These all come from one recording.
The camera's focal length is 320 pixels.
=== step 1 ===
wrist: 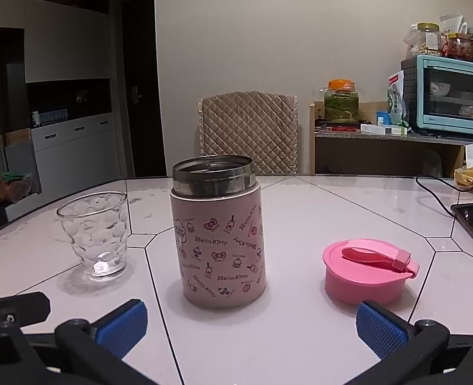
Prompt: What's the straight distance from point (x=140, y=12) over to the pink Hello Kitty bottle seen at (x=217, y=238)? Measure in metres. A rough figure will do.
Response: I get 3.3 meters.

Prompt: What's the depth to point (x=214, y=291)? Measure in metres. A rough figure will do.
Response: Roughly 0.3 meters from the viewpoint.

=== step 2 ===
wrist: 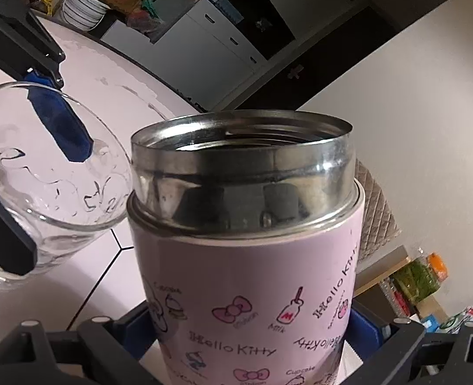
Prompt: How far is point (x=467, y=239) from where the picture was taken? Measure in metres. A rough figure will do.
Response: 1.0 meters from the camera.

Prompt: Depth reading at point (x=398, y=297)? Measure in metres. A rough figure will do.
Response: Somewhere near 0.9 meters.

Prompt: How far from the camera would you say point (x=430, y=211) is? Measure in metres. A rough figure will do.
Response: Roughly 1.1 meters from the viewpoint.

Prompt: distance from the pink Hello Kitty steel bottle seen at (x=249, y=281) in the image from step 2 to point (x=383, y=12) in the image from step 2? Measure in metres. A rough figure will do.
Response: ~3.3 meters

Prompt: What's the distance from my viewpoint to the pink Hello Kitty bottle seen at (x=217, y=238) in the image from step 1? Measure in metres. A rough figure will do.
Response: 0.3 meters, roughly.

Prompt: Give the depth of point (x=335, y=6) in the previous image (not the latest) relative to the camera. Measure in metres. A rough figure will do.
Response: Its depth is about 1.3 meters.

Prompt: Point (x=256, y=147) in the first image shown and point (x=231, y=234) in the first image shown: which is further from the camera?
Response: Point (x=256, y=147) in the first image shown is further away.

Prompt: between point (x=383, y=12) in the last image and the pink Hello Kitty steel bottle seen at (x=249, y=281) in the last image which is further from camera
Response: point (x=383, y=12) in the last image

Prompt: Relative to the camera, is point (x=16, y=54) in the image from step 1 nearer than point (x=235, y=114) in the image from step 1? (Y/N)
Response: N.

